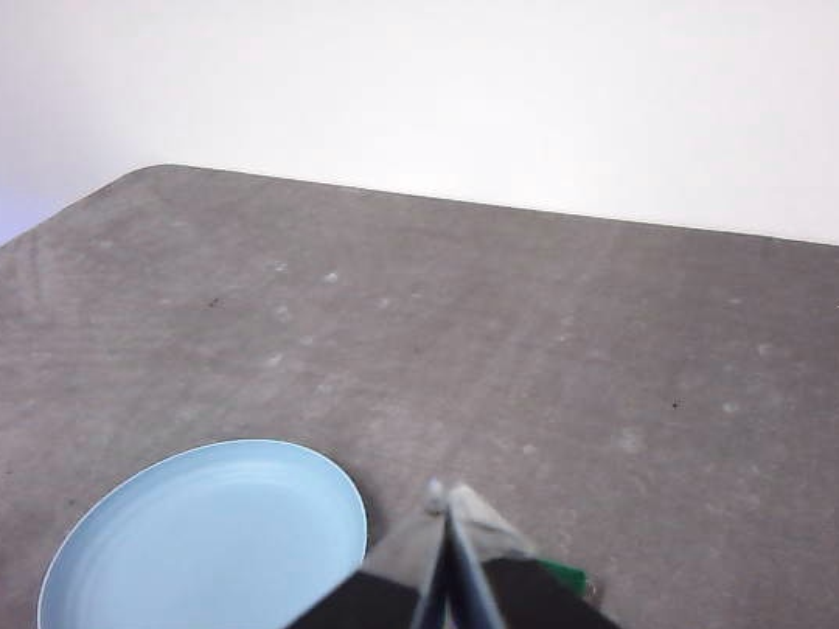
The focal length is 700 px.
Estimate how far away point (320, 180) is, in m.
0.939
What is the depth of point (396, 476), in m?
0.517
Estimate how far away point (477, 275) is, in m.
0.724
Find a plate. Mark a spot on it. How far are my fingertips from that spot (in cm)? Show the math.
Where the fingertips would meet: at (448, 505), depth ≈ 13.4 cm
Plate: at (227, 536), depth ≈ 47.6 cm
Ahead = object depth - fingertip depth = 47.6 - 13.4 = 34.2 cm
Right of the fingertips ≈ -15.0 cm
Down from the fingertips ≈ 8.7 cm
Straight-line distance = √(ahead² + right² + down²) = √(34.2² + (-15.0)² + 8.7²) = 38.3 cm
